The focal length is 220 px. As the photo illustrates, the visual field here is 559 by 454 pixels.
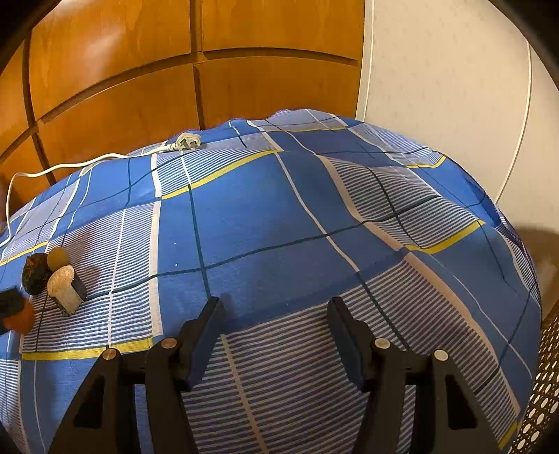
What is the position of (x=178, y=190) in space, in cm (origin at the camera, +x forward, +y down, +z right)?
(20.9, -5.8, -10.4)

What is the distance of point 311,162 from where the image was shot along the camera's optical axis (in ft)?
0.65

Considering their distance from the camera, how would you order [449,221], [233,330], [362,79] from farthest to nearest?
[362,79] > [449,221] > [233,330]

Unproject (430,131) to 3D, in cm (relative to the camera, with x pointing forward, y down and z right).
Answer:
(31.2, -23.2, 32.1)

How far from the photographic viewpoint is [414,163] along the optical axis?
0.29 m

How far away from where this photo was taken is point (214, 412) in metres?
0.08

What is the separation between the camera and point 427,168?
278mm

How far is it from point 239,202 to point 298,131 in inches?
8.95

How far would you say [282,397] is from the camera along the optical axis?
8.5 cm

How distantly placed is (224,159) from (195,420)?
22.3cm

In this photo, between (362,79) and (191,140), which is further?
(362,79)

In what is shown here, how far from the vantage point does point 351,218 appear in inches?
7.09

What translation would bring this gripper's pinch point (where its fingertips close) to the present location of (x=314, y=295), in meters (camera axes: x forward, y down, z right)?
(-0.001, -0.005, 0.023)

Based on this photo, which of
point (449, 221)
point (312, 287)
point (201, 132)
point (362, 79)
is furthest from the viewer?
point (362, 79)

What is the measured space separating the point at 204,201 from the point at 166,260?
0.240 ft

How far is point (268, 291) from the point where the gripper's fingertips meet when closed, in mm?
9

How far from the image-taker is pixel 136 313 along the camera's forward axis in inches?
4.46

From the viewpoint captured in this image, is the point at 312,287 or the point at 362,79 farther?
the point at 362,79

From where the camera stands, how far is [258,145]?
0.29 meters

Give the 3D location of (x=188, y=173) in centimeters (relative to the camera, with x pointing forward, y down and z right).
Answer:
(21.5, -7.8, -9.6)

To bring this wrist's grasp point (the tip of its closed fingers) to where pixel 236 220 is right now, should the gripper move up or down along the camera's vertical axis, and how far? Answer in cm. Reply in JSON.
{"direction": "up", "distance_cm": 5.6}

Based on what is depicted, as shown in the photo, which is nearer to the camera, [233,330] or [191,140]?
[233,330]

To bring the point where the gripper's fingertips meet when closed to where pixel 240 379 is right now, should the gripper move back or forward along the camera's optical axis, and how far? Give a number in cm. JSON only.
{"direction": "back", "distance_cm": 3.8}

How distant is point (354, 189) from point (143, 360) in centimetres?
20.3

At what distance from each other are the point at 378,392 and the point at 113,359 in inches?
3.77

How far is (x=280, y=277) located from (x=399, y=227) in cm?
12.4

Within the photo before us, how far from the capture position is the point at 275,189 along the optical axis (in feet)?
0.65
